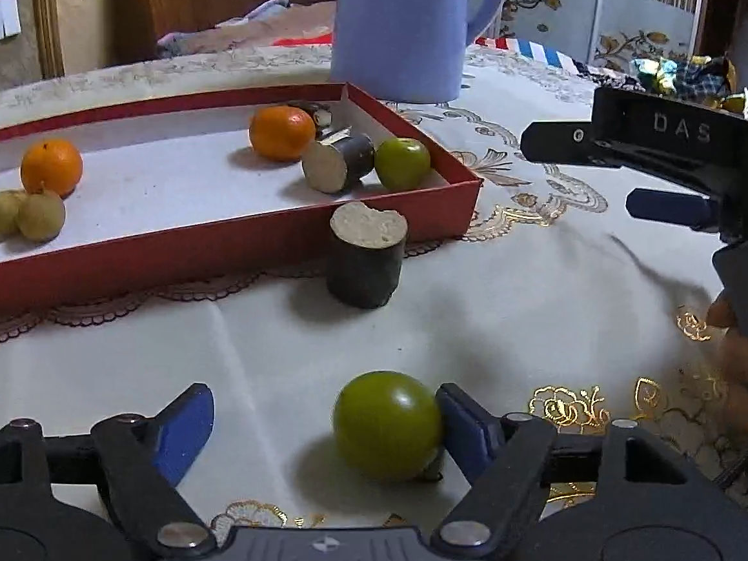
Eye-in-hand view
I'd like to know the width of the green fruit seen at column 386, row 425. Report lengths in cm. around 3.0 cm
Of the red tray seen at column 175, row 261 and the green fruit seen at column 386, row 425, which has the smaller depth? the green fruit
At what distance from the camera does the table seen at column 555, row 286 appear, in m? around 0.228 m
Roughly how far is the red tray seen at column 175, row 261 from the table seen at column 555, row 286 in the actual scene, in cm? around 18.5 cm
